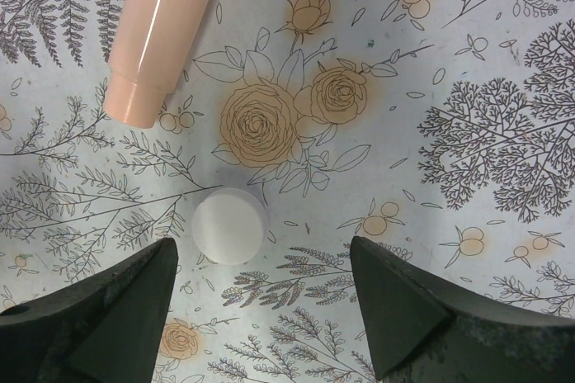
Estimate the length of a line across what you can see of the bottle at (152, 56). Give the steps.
True size ≈ 3.0 cm
Opposite edges: (114, 42), (182, 68)
Apparent size = √((182 - 114)² + (68 - 42)²) = 73 px
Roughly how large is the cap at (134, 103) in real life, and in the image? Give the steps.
True size ≈ 2.5 cm
Opposite edges: (106, 92), (158, 113)
Apparent size = √((158 - 106)² + (113 - 92)²) = 56 px
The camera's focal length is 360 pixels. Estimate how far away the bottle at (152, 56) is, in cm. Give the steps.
Distance = focal length × true size / apparent size = 360 × 3.0 / 73 = 14.8 cm
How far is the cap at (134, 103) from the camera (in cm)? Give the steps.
Distance = focal length × true size / apparent size = 360 × 2.5 / 56 = 16.1 cm
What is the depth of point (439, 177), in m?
0.17
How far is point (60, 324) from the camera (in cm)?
6.7
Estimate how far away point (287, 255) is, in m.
0.19
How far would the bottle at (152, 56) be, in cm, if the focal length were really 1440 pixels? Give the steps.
Distance = focal length × true size / apparent size = 1440 × 3.0 / 73 = 59.2 cm
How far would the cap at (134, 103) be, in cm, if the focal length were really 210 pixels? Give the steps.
Distance = focal length × true size / apparent size = 210 × 2.5 / 56 = 9.4 cm
